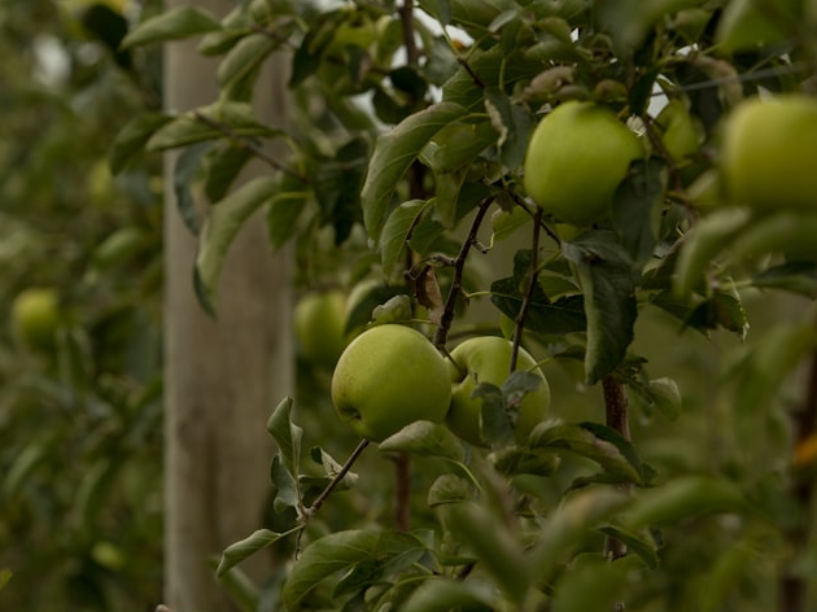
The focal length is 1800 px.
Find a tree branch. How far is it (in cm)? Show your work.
Pixel: (457, 276)
Endpoints: (437, 346), (485, 197)
Apparent size = √((485 − 437)² + (346 − 197)²) = 157 px
Actual size ≈ 10.8 cm
Depth = focal length × actual size / apparent size = 1800 × 10.8 / 157 = 123.8 cm
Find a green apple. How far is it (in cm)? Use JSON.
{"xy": [787, 154], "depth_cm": 87.8}
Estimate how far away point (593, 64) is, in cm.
115.8
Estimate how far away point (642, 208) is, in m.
1.060
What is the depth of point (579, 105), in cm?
110.8
